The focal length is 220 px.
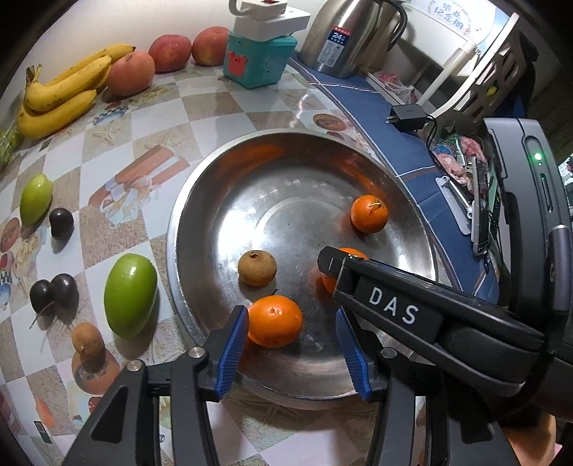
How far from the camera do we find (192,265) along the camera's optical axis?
0.133m

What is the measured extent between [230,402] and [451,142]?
0.615m

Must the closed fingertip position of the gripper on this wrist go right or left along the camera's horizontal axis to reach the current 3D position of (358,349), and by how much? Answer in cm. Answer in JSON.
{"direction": "right", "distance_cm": 2.8}

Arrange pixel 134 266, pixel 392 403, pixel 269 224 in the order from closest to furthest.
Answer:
pixel 392 403 → pixel 134 266 → pixel 269 224

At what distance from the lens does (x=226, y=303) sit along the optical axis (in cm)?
14.9

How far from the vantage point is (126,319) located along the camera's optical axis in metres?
0.101

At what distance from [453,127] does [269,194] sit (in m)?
0.545

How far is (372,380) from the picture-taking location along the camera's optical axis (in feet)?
0.213

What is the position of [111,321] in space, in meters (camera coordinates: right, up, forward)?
(-0.112, -0.043, 0.099)

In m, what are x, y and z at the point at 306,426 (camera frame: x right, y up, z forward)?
(0.013, -0.136, 0.132)

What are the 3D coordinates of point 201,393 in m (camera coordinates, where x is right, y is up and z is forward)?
(-0.031, -0.049, 0.061)

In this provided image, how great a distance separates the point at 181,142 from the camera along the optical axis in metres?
0.182

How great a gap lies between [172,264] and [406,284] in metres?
0.121

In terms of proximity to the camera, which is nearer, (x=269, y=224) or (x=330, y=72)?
(x=269, y=224)

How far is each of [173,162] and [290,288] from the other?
6.19 inches

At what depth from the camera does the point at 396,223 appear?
0.713 feet

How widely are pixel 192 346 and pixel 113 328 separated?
0.190 ft

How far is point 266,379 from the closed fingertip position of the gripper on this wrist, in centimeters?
4.6

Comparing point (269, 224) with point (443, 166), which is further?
point (443, 166)

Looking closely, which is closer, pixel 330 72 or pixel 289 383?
pixel 289 383

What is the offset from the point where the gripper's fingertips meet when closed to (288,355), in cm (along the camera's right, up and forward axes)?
(-0.1, -4.2, 2.0)

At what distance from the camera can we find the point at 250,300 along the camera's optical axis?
0.157 meters

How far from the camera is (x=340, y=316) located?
0.356 ft

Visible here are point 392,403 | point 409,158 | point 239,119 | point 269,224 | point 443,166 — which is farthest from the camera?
point 443,166

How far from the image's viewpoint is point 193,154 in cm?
18.1

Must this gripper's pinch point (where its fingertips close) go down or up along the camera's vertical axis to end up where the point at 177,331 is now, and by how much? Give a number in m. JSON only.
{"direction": "down", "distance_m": 0.020}
